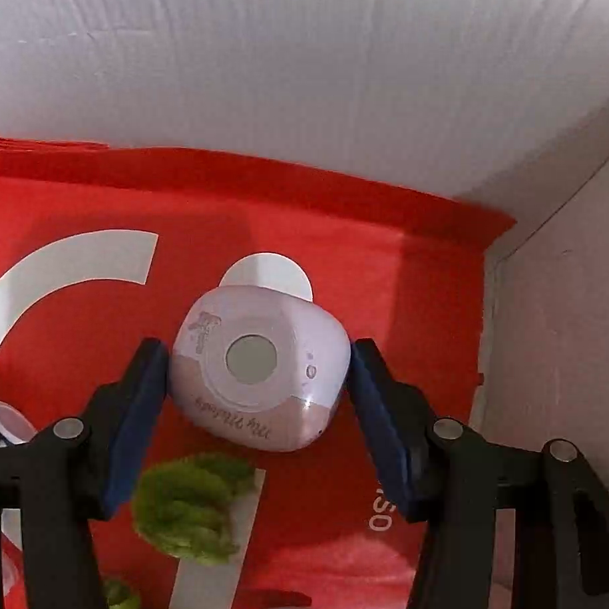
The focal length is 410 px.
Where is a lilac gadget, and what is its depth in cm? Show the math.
Pixel: (259, 367)
Endpoints: (175, 339), (339, 394)
Size in pixels = √((339 − 175)² + (394 − 339)²) = 173 px
True size ≈ 4.7 cm
Distance = focal length × true size / size in pixels = 410 × 4.7 / 173 = 11.1 cm
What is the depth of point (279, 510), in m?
0.108
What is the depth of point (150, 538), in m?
0.090
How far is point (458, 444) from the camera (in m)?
0.068
